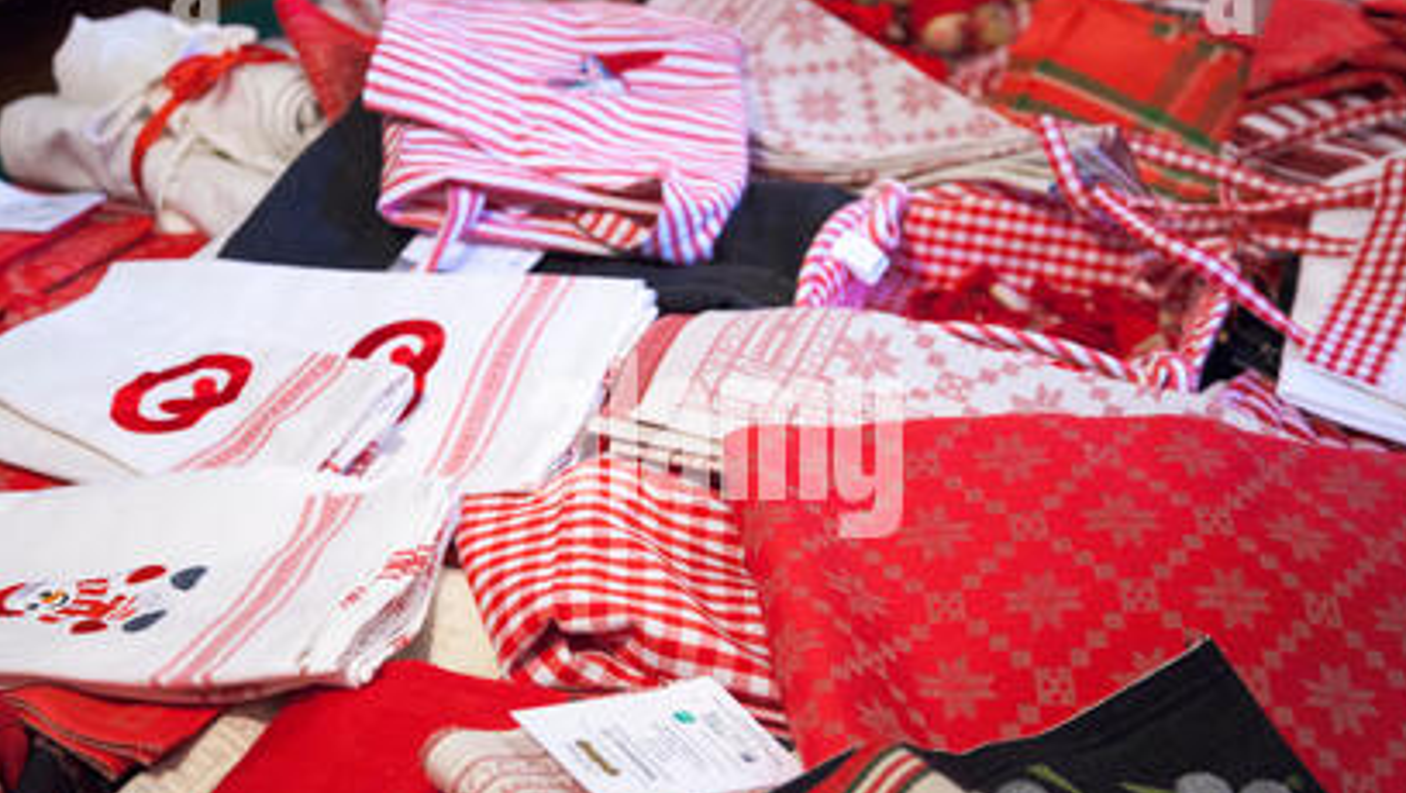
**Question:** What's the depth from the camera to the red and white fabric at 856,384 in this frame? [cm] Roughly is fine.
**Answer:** 100 cm

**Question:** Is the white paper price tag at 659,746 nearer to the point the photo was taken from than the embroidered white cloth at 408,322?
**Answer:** yes

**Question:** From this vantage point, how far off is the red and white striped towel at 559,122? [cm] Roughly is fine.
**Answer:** 119 cm

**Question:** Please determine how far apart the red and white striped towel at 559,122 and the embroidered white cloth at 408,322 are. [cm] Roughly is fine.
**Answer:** 18 cm

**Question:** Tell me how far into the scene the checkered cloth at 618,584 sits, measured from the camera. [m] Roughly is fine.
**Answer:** 0.89 m

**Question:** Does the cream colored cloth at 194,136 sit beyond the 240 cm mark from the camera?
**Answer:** no

